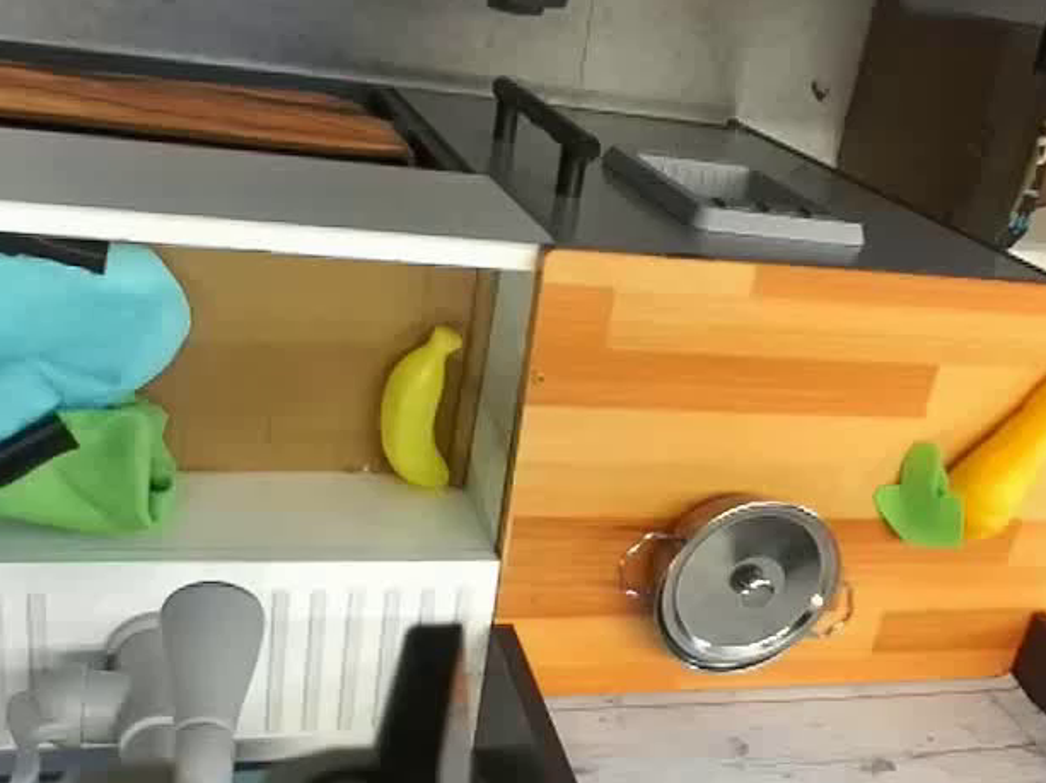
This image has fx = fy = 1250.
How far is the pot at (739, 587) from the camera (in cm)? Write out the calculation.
Actual span: about 10.5 cm
Edges: (653, 619), (833, 539)
Span in the image = sqrt((833 - 653)^2 + (619 - 539)^2) = 197 px
Distance = focal length * actual span / span in the image = 1250 * 10.5 / 197 = 66.6 cm
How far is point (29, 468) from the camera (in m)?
0.567
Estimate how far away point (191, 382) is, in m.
0.641
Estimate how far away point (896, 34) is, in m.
1.145
